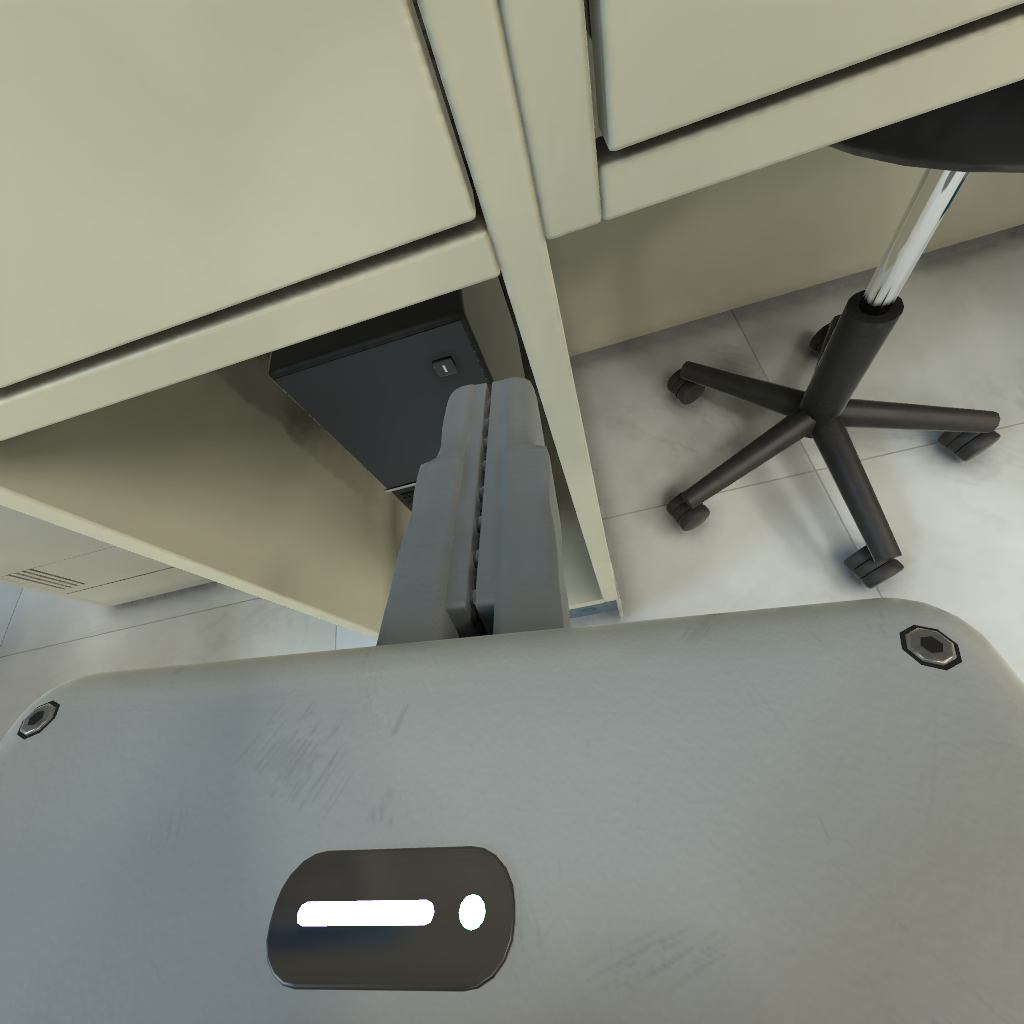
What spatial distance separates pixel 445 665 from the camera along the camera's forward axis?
0.160ft

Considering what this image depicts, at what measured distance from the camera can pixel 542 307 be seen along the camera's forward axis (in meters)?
0.182

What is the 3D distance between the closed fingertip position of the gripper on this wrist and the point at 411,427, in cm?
29.2

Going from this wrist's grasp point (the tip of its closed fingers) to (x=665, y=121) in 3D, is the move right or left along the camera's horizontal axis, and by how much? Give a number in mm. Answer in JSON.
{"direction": "right", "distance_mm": 48}

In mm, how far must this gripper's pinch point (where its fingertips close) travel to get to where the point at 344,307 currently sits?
76

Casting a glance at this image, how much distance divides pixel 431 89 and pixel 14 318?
16.2 centimetres

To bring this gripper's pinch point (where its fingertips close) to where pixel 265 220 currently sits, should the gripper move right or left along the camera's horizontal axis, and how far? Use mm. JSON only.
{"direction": "left", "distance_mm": 72}

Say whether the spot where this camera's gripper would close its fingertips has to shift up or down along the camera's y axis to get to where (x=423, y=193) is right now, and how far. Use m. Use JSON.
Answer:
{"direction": "up", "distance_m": 0.058}

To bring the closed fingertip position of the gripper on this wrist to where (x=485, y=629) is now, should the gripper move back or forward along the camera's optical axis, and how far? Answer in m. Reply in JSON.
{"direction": "back", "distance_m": 0.063}

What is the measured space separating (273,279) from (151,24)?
62 millimetres

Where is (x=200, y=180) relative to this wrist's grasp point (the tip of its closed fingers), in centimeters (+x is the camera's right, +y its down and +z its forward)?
(-8.5, -5.5, -1.1)

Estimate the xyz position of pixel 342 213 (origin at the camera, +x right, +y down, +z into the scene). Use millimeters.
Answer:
(-53, -93, 142)

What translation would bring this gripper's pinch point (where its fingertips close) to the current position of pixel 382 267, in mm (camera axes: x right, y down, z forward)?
(-42, -46, 19)

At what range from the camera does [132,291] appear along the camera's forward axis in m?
0.155

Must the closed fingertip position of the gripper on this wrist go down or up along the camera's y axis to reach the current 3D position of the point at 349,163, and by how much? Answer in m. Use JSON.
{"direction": "up", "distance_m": 0.060}

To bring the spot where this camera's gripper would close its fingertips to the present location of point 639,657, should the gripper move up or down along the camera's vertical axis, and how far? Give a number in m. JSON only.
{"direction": "down", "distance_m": 0.054}

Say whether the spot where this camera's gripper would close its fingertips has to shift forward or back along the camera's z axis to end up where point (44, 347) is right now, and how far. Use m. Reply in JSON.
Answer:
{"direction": "forward", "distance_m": 0.029}

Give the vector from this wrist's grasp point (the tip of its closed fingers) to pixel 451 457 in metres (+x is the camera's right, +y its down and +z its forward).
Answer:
(-0.009, 0.028, -0.044)

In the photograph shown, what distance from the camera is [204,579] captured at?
2.837 ft

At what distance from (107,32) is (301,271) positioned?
0.062 meters
